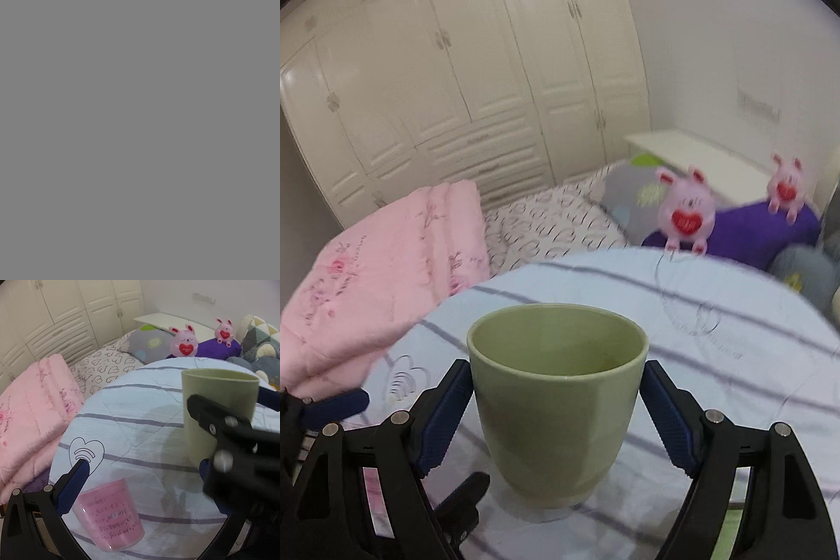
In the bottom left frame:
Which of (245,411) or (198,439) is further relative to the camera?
(198,439)

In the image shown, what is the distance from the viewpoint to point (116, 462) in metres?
0.168

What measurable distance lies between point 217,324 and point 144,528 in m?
1.368

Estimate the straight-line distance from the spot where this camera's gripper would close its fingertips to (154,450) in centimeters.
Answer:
4.4

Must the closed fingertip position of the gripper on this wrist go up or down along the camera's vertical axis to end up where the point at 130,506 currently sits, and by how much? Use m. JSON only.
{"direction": "down", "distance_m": 0.048}

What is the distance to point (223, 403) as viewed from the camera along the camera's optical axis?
0.084 metres

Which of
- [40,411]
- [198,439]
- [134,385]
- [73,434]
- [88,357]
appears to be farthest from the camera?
[88,357]

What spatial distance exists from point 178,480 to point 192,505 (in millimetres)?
38

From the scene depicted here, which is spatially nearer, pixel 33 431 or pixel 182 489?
pixel 182 489

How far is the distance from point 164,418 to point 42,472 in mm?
671

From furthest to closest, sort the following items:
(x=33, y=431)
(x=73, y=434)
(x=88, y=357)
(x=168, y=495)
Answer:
1. (x=88, y=357)
2. (x=33, y=431)
3. (x=73, y=434)
4. (x=168, y=495)

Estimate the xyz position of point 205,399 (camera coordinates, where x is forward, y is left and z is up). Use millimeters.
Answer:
(80, -43, 14)

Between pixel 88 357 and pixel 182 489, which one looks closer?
pixel 182 489

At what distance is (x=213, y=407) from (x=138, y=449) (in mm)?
123

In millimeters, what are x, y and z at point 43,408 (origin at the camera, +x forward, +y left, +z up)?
(521, 469, 60)

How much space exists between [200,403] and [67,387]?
768mm

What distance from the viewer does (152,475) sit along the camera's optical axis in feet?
0.506

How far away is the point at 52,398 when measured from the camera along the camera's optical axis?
1.891 ft

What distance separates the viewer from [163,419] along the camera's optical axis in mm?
193

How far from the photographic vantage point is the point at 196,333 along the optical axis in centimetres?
83.9

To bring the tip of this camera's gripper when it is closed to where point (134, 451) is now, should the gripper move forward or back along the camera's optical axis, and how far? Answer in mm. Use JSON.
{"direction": "forward", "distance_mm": 43}

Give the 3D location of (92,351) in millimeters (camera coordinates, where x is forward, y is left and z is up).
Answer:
(1512, 622, 905)

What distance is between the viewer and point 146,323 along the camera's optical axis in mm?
1057

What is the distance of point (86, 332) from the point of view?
126.8 centimetres

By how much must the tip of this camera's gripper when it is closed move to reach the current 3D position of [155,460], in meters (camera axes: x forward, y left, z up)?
(0.033, -0.016, -0.015)

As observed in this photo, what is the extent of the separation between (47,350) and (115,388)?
61.26 inches

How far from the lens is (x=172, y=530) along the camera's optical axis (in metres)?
0.114
